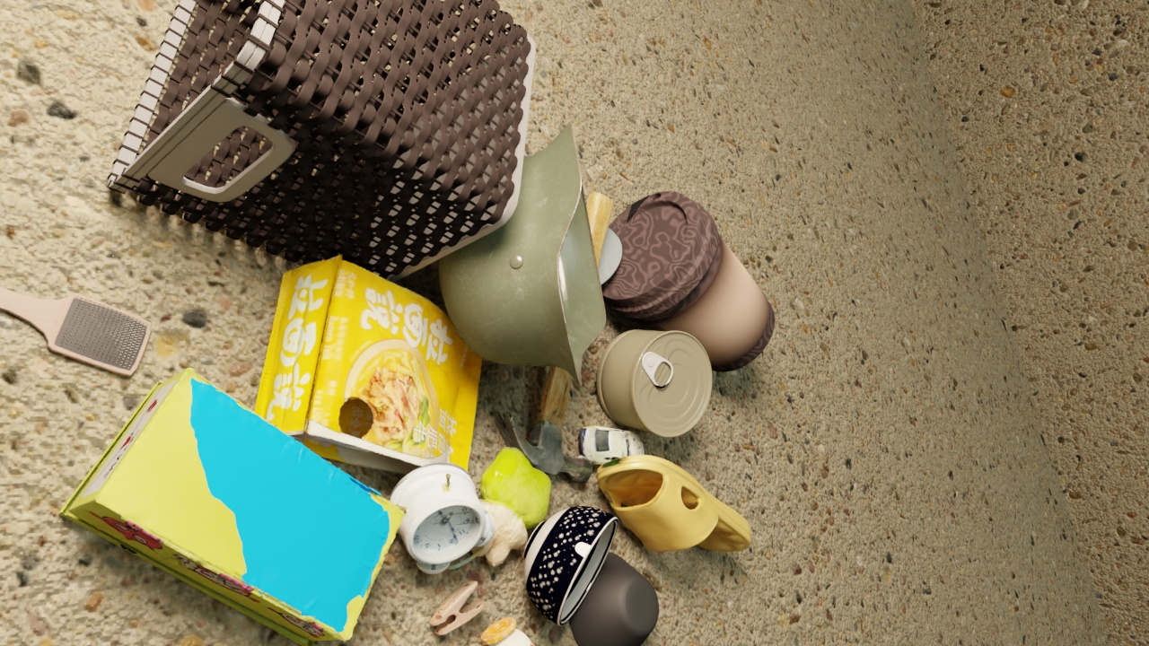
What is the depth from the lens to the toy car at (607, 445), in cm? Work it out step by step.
Edges: (578, 449), (642, 442)
Real size across the view ≈ 7.6 cm
Size in pixels = √((642 − 578)² + (449 − 442)²) = 64 px
Focal length ≈ 820 px
Distance = focal length × real size / size in pixels = 820 × 7.6 / 64 = 97.4 cm
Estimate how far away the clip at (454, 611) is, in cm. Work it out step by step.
Edges: (435, 634), (485, 601)
Real size across the view ≈ 5.6 cm
Size in pixels = √((485 − 435)² + (634 − 601)²) = 60 px
Distance = focal length × real size / size in pixels = 820 × 5.6 / 60 = 76.5 cm
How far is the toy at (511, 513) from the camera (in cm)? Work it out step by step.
Edges: (503, 447), (502, 562)
Real size across the view ≈ 11.6 cm
Size in pixels = √((503 − 502)² + (562 − 447)²) = 115 px
Distance = focal length × real size / size in pixels = 820 × 11.6 / 115 = 82.7 cm
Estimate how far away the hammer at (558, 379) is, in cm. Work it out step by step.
Edges: (595, 191), (573, 482)
Real size across the view ≈ 33.2 cm
Size in pixels = √((595 − 573)² + (482 − 191)²) = 292 px
Distance = focal length × real size / size in pixels = 820 × 33.2 / 292 = 93.2 cm
